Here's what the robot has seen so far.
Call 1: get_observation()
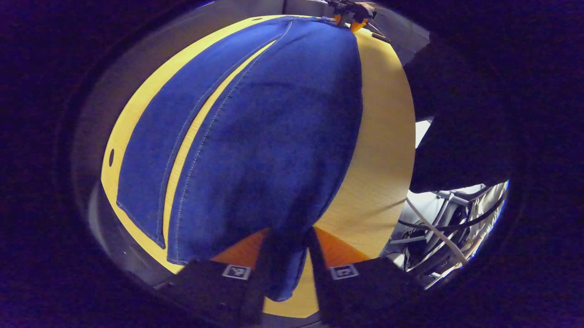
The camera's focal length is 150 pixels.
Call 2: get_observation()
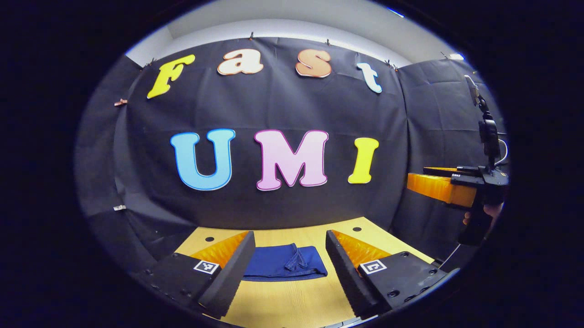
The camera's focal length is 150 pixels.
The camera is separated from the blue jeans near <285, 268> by 18.4in.
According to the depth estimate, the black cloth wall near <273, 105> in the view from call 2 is 21.2in from the camera.
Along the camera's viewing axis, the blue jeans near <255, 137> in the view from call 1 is 5.3in out.
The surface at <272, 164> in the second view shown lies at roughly 23.7in from the camera.
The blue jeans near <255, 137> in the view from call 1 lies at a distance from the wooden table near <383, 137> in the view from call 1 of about 5.7in.
